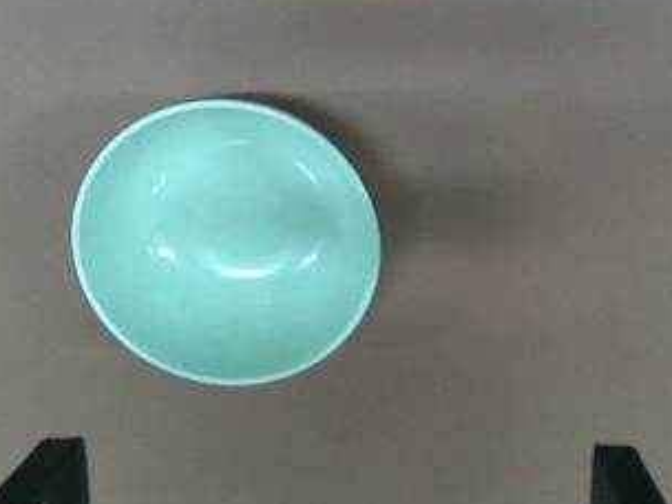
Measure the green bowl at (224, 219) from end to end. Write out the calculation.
True size ≈ 13.5 cm
Edges: (74, 242), (379, 242)
Size in the image = 379 - 74 = 305 px
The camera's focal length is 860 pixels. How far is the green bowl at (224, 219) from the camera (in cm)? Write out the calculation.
Depth = focal length * true size / size in the image = 860 * 13.5 / 305 = 38.1 cm
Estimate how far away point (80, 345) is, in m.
0.45
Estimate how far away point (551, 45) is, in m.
0.40
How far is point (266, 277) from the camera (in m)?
0.43
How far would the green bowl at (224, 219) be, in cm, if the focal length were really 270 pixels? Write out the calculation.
Depth = focal length * true size / size in the image = 270 * 13.5 / 305 = 12.0 cm
